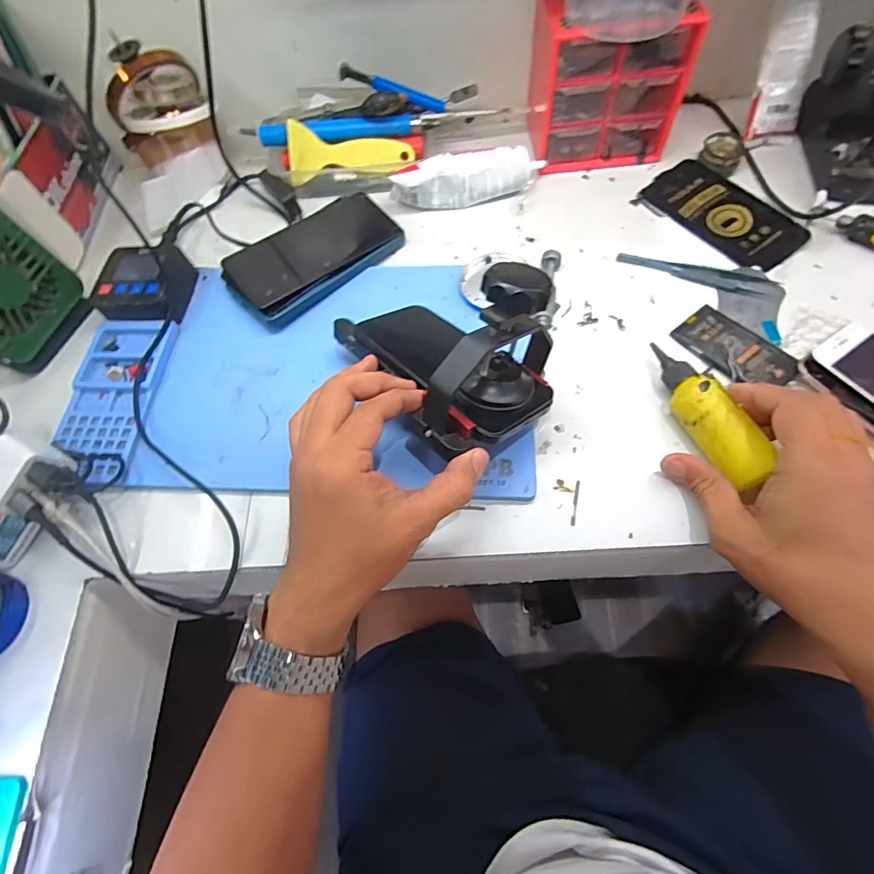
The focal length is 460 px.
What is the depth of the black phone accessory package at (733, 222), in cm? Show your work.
Edge pixels: (657, 176), (790, 257)
Physical size ≈ 14.5 cm
Apparent size = √((790 - 657)² + (257 - 176)²) = 156 px
Distance = focal length · physical size / apparent size = 460 · 14.5 / 156 = 42.8 cm
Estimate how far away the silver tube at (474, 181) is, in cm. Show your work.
Edge pixels: (391, 183), (541, 166)
Physical size ≈ 14.8 cm
Apparent size = √((541 - 391)² + (183 - 166)²) = 151 px
Distance = focal length · physical size / apparent size = 460 · 14.8 / 151 = 45.1 cm
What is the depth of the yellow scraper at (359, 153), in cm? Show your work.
Edge pixels: (289, 165), (415, 152)
Physical size ≈ 12.9 cm
Apparent size = √((415 - 289)² + (165 - 152)²) = 127 px
Distance = focal length · physical size / apparent size = 460 · 12.9 / 127 = 46.7 cm
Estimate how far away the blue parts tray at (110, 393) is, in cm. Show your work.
Edge pixels: (148, 322), (90, 484)
Physical size ≈ 14.2 cm
Apparent size = √((148 - 90)² + (484 - 322)²) = 172 px
Distance = focal length · physical size / apparent size = 460 · 14.2 / 172 = 38.0 cm
